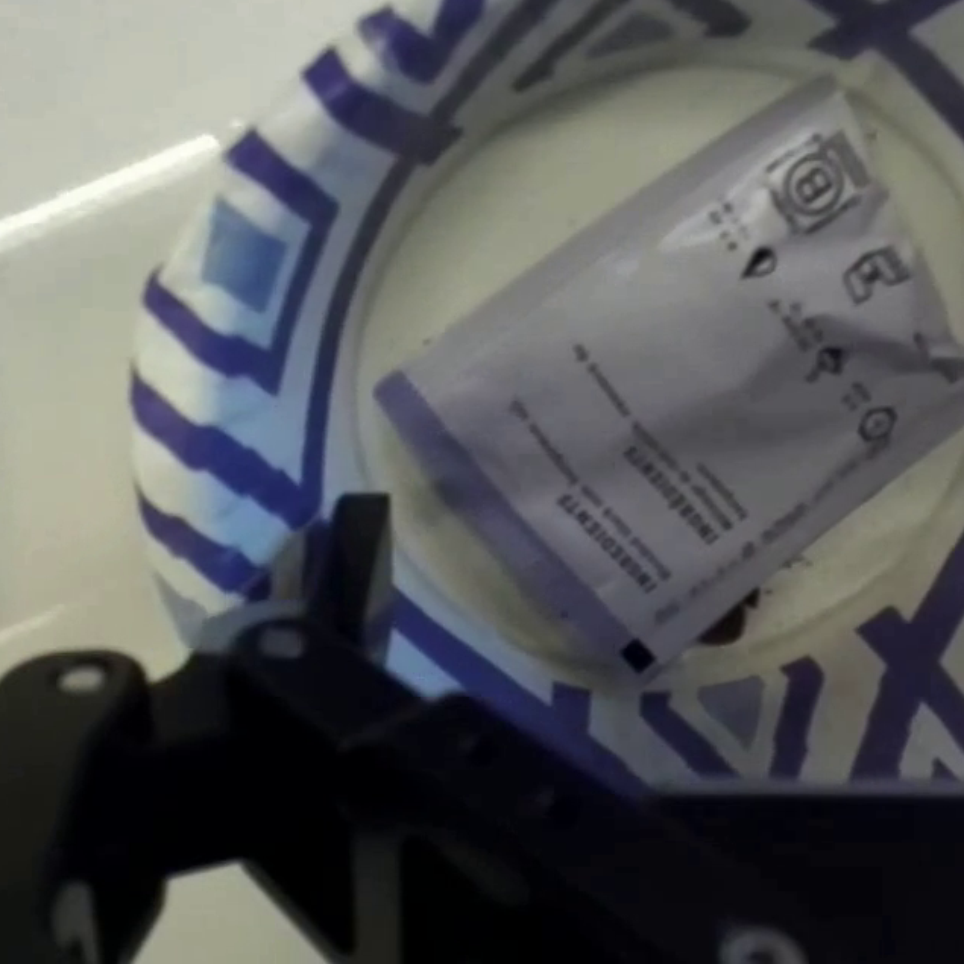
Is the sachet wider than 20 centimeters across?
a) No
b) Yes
a)
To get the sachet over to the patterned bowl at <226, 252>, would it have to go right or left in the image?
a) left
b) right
a)
